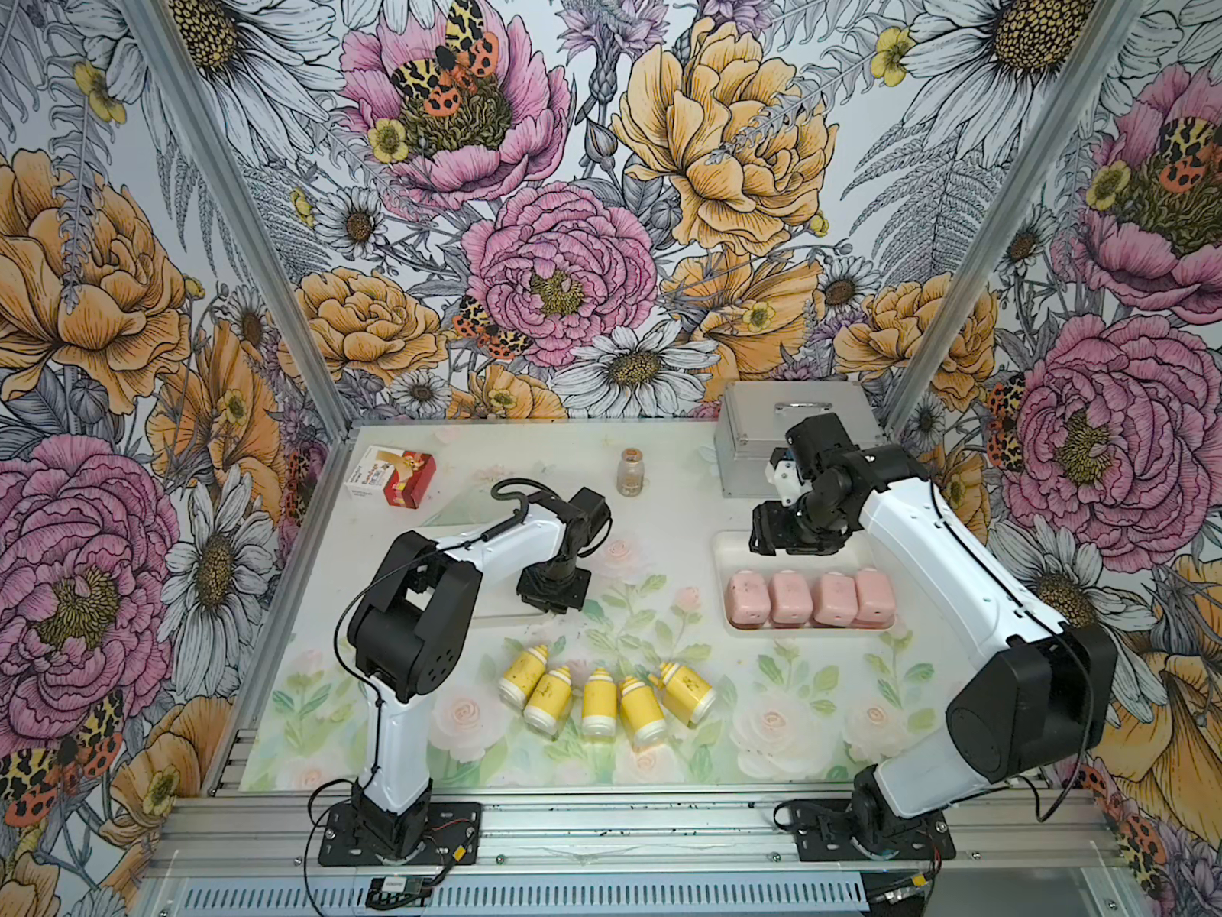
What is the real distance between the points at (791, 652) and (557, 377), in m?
0.675
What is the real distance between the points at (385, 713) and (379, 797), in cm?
13.8
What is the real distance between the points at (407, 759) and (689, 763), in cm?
40.1
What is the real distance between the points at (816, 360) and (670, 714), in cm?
74.0
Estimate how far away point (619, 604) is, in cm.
97.1
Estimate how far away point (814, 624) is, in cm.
92.0
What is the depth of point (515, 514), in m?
0.652
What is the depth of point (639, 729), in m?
0.769
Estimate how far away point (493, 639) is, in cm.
93.2
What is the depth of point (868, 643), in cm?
92.8
